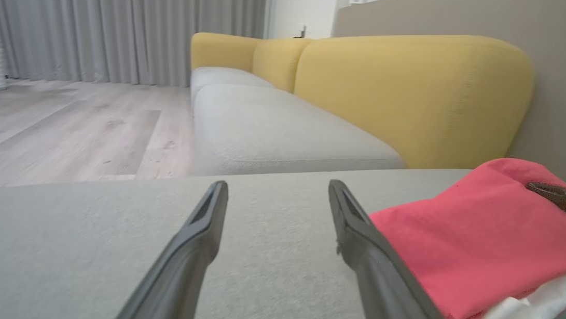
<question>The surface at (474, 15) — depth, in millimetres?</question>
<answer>887 mm.</answer>
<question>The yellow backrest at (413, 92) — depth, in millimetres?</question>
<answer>768 mm.</answer>
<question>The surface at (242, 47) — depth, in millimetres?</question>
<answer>2601 mm.</answer>
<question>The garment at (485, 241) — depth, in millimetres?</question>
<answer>209 mm.</answer>
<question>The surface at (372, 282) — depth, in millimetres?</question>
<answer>67 mm.</answer>
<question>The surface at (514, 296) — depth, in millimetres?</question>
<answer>180 mm.</answer>
